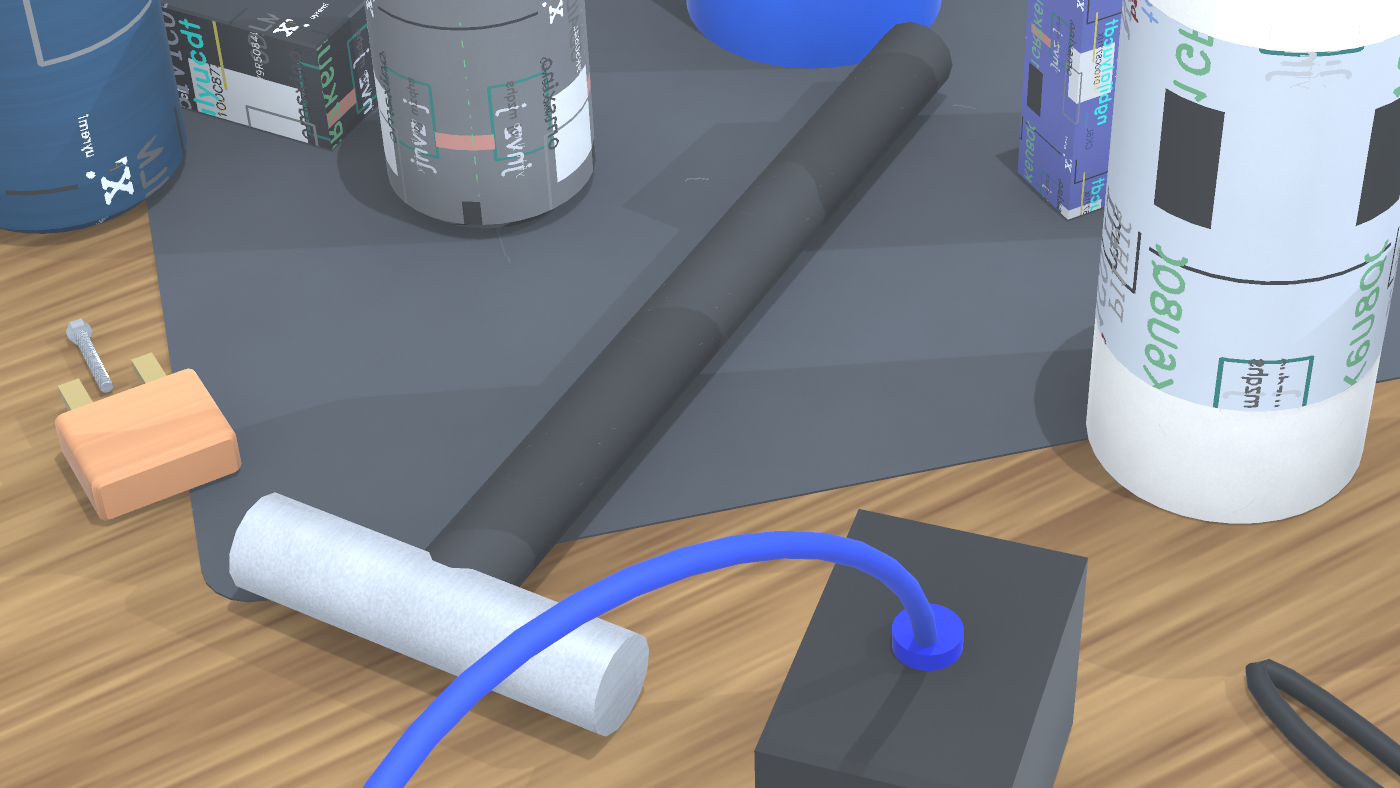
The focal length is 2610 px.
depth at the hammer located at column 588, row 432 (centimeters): 69.6
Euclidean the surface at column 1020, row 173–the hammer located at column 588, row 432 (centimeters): 19.3
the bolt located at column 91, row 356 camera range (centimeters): 75.8
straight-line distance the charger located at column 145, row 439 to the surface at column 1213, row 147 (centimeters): 29.7
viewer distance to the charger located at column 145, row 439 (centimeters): 71.2
